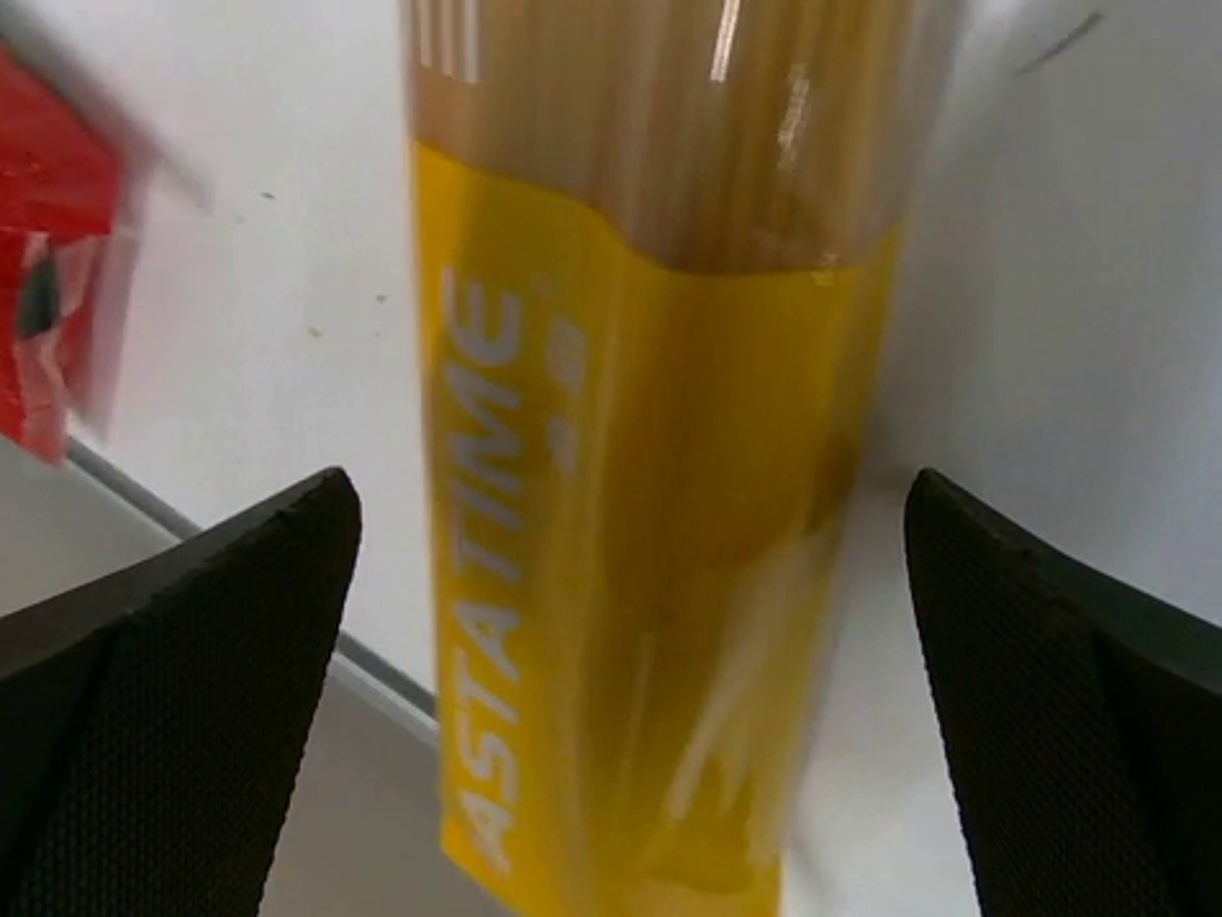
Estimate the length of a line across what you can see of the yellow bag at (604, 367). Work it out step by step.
Actual size ≈ 6.6 cm
Opposite edges: (422, 367), (876, 367)
Size in pixels = 876 - 422 = 454 px
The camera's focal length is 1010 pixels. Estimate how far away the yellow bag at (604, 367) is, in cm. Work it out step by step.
Depth = focal length · actual size / size in pixels = 1010 · 6.6 / 454 = 14.7 cm
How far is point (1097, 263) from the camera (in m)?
0.127
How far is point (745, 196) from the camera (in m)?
0.110
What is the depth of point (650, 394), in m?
0.121
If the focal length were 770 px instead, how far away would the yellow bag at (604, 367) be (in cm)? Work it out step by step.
Depth = focal length · actual size / size in pixels = 770 · 6.6 / 454 = 11.2 cm
